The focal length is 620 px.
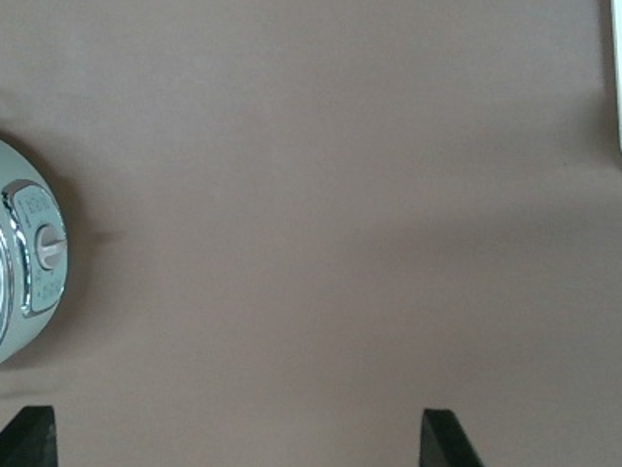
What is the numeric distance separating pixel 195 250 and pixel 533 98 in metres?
0.362

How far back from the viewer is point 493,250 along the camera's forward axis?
0.627m

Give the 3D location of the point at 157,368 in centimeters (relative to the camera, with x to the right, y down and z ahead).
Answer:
(-16.3, 14.3, 65.3)

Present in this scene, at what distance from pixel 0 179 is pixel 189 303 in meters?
0.220

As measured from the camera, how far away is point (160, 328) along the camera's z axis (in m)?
0.644

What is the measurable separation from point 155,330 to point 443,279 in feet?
0.986

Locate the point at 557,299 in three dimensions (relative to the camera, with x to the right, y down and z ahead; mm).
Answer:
(246, 66, 637)

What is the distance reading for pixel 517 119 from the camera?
0.602 meters

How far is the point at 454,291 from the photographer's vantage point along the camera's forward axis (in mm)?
635

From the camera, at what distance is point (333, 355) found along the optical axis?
25.54 inches

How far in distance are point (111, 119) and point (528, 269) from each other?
442 mm

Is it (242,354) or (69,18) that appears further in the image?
(242,354)

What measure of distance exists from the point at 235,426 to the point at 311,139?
12.32 inches

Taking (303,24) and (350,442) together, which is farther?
(350,442)

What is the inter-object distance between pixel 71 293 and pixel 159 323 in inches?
3.84

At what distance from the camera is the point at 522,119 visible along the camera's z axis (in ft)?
1.976

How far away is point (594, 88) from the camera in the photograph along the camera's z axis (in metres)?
0.597

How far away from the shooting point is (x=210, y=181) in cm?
61.4

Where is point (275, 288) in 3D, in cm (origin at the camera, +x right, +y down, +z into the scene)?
(-3.7, 5.6, 63.5)

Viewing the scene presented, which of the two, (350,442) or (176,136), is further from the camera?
(350,442)

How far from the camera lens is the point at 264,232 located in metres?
0.624
